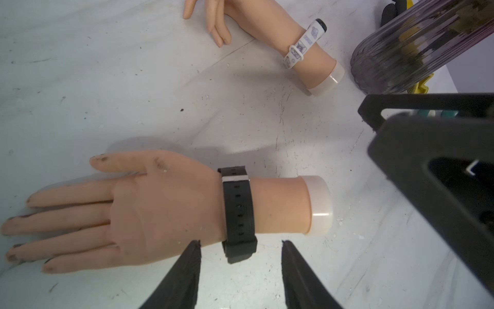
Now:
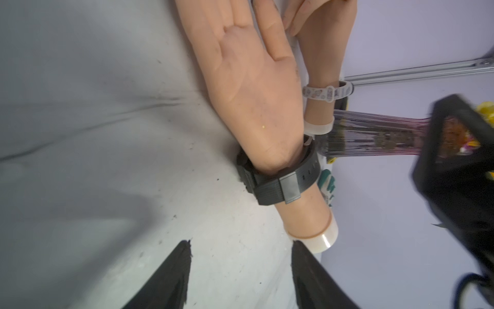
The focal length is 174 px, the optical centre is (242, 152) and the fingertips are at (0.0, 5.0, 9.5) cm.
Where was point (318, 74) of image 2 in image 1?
[274, 46]
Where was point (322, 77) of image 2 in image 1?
[279, 44]
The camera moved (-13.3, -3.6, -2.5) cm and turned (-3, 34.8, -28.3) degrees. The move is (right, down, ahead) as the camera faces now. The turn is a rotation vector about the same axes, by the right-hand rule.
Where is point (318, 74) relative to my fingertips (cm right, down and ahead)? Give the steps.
Match in image 1: (274, 46)
Lens distortion: small
Without the rotation = (274, 46) rotated by (3, -34.8, 28.3) degrees = (220, 37)
Parallax in x = 220 - 318 = -98 px
Pixels from centre = 220 - 242 = -22 px
Depth = (focal length * move right - pixels from centre * move ahead) / parallax = (174 * (-13.3) - (-22) * (-2.5)) / (-98) = (-2314.2 - 55) / (-98) = -2369.2 / (-98) = 24.2 cm
Right of the camera: about 10.5 cm
Down from the camera: about -10.2 cm
Offset = (right, down, depth) - fingertips = (10.5, -10.2, 24.2) - (0.0, 5.0, 9.5) = (10.5, -15.2, 14.7) cm
Between the fingers? no
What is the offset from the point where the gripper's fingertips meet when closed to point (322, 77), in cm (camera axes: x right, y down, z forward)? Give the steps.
Match in image 1: (279, 44)
Lens distortion: small
Without the rotation = (279, 44) rotated by (3, -34.8, 28.3) degrees = (225, 40)
Parallax in x = 225 - 322 = -97 px
Pixels from centre = 225 - 242 = -17 px
Depth = (focal length * move right - pixels from centre * move ahead) / parallax = (174 * (-13.3) - (-17) * (-2.5)) / (-97) = (-2314.2 - 42.5) / (-97) = -2356.7 / (-97) = 24.3 cm
Right of the camera: about 11.2 cm
Down from the camera: about -9.8 cm
Offset = (right, down, depth) - fingertips = (11.2, -9.8, 24.3) - (0.0, 5.0, 9.5) = (11.2, -14.8, 14.8) cm
Between the fingers? no
